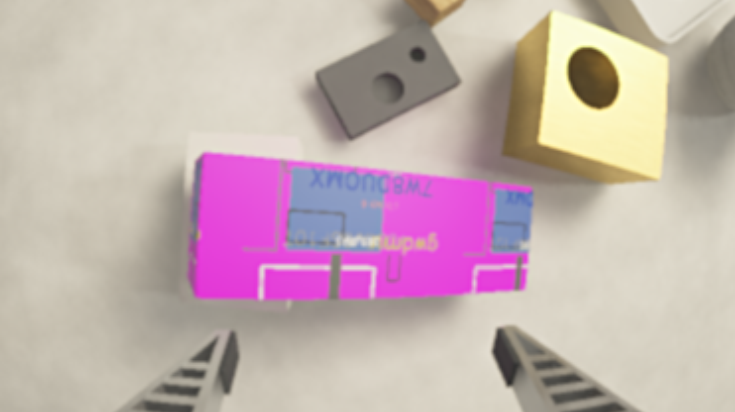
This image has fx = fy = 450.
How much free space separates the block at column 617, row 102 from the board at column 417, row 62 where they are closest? approximately 4 cm
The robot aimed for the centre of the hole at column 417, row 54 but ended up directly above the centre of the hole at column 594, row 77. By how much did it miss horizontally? approximately 10 cm
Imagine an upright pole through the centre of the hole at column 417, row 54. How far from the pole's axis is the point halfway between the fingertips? approximately 13 cm
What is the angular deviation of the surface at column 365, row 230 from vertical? approximately 68°
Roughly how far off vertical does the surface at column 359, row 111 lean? approximately 90°
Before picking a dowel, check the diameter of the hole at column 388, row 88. approximately 2 cm
